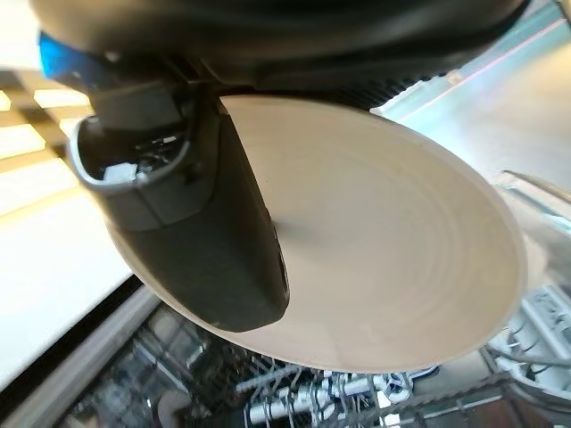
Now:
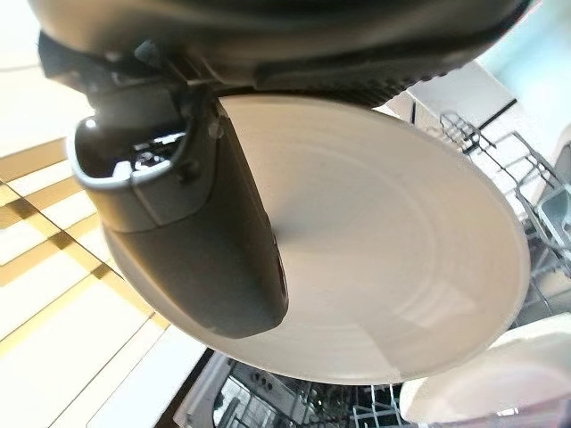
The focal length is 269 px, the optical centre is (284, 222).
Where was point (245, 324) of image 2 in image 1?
on the gripper
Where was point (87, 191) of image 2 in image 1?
on the gripper
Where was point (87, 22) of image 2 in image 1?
on the gripper
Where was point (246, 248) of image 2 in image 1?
on the gripper
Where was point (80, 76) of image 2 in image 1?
on the gripper
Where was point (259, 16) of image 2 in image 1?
on the gripper
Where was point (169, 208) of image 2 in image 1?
on the gripper
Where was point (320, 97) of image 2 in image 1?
on the gripper
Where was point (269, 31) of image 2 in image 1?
on the gripper
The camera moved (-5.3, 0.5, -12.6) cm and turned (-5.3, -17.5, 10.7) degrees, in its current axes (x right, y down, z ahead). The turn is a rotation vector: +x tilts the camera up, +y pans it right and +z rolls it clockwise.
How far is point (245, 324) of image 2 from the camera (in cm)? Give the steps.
Same point in image 1: it moves with the camera, so can't triangulate
Estimated depth ≈ 9.2 cm
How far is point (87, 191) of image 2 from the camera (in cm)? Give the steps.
Same point in image 1: it moves with the camera, so can't triangulate
Estimated depth ≈ 5.7 cm
